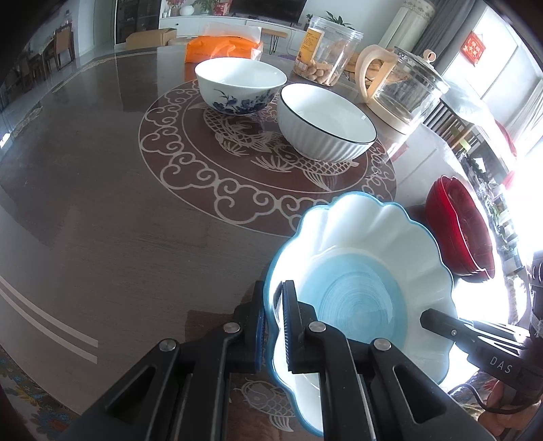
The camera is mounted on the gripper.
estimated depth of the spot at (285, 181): 198 millimeters
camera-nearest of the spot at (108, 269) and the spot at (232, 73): the spot at (108, 269)
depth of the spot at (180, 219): 153 millimeters
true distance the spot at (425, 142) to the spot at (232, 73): 495 millimeters
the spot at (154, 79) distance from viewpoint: 239 millimeters
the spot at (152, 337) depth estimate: 110 millimeters
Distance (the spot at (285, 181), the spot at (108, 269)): 175 millimeters
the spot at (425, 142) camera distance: 409 millimeters
